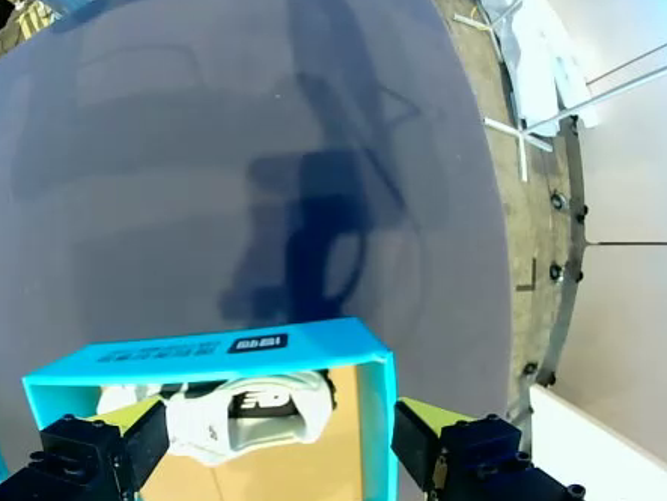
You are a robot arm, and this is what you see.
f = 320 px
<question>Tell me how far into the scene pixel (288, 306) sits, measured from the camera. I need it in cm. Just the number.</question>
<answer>36.6</answer>
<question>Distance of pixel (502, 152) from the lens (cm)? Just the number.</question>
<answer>124.4</answer>
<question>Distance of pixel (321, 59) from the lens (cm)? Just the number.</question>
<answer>38.0</answer>
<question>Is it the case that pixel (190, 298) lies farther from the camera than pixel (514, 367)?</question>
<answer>No.</answer>
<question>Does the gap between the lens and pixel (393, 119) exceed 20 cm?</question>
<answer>Yes.</answer>
